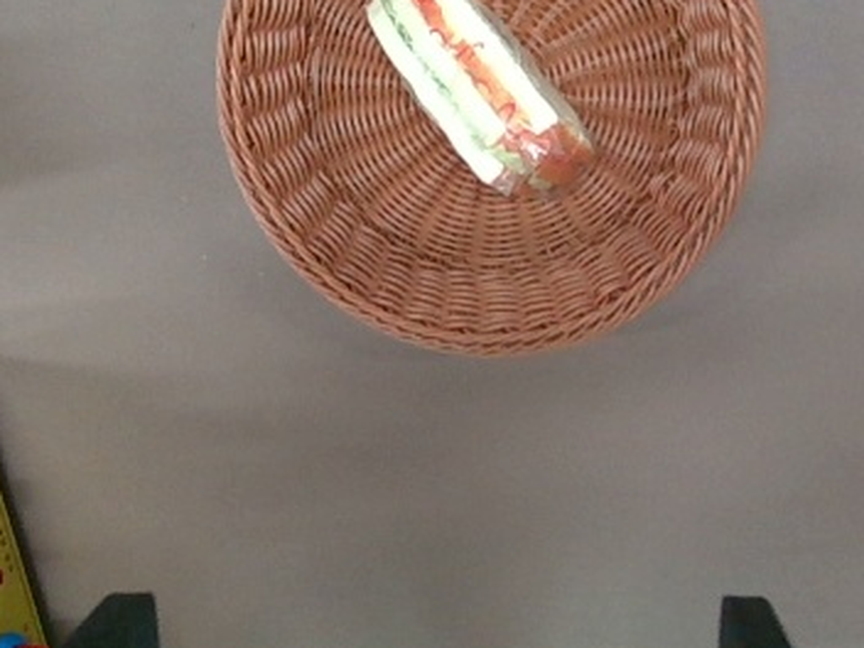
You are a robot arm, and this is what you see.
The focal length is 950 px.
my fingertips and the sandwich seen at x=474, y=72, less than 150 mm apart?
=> No.
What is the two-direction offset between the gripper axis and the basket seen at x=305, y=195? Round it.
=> Left: 11 cm, then up: 5 cm.
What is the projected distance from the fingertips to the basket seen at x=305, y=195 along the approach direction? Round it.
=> ~40 cm.
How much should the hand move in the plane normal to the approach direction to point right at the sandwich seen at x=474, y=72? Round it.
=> Left: 1 cm, then up: 11 cm.
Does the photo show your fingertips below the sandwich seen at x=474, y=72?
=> Yes.
